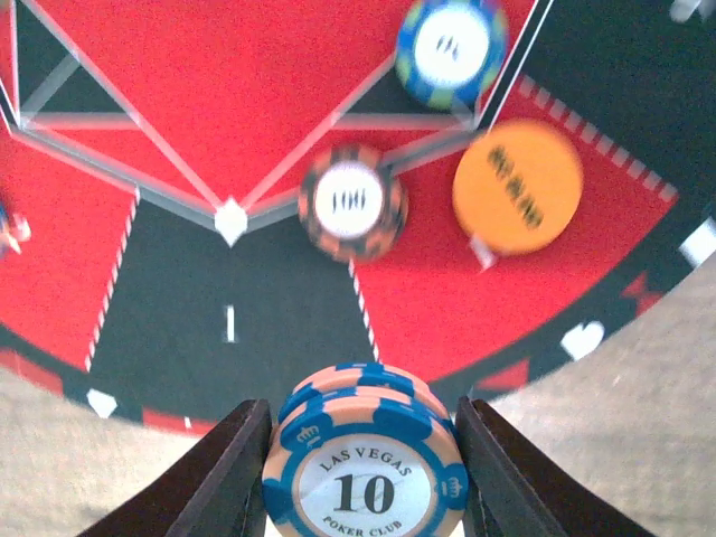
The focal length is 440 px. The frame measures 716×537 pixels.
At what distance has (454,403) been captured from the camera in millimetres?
185

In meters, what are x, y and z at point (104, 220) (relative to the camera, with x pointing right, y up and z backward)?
(-0.114, 0.022, -0.196)

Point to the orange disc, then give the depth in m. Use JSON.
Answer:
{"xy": [518, 187], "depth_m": 0.171}

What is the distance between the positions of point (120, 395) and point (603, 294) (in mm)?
218

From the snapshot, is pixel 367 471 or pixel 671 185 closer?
pixel 367 471

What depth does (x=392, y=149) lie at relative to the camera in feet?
0.586

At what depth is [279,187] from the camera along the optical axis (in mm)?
185

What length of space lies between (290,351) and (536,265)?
0.360ft

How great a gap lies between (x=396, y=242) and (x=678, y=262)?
0.111 metres

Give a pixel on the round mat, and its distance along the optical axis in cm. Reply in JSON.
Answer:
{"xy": [280, 291], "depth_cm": 19.0}

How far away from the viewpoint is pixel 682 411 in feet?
0.579

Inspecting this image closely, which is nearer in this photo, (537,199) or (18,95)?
(537,199)

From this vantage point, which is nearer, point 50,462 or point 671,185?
point 671,185

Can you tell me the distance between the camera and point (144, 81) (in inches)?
7.40

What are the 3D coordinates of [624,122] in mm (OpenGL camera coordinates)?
(104, 57, -168)

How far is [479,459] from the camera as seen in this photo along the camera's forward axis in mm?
77

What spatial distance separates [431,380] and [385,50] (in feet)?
0.451

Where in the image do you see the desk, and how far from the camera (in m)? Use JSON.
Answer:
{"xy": [661, 369], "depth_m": 0.176}

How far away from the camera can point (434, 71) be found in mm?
161

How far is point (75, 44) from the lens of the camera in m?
0.190
